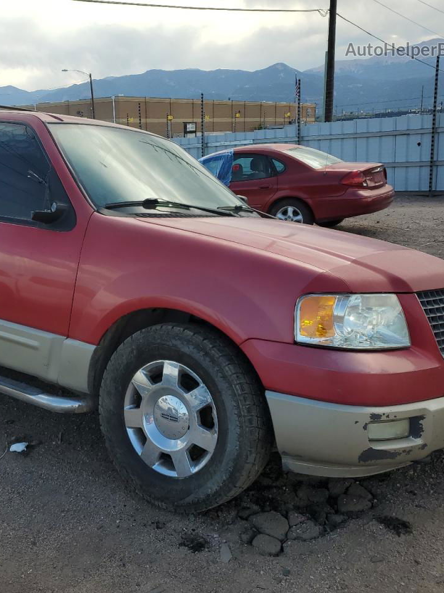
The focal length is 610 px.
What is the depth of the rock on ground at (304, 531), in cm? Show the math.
Opposite edges: (287, 533), (322, 530)
Physical size ≈ 15.7 cm
Apparent size = √((322 − 287)² + (533 − 530)²) = 35 px
Depth = focal length × physical size ÷ apparent size = 610 × 15.7 ÷ 35 = 273.6 cm
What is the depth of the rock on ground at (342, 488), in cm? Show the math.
Opposite edges: (327, 484), (351, 484)
Physical size ≈ 12.2 cm
Apparent size = 351 − 327 = 24 px
Depth = focal length × physical size ÷ apparent size = 610 × 12.2 ÷ 24 = 310.1 cm
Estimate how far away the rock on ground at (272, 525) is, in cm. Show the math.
Opposite edges: (250, 517), (288, 531)
Physical size ≈ 18.5 cm
Apparent size = √((288 − 250)² + (531 − 517)²) = 40 px
Depth = focal length × physical size ÷ apparent size = 610 × 18.5 ÷ 40 = 282.1 cm
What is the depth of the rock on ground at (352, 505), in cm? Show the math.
Opposite edges: (337, 500), (371, 507)
Physical size ≈ 16.8 cm
Apparent size = √((371 − 337)² + (507 − 500)²) = 35 px
Depth = focal length × physical size ÷ apparent size = 610 × 16.8 ÷ 35 = 292.8 cm
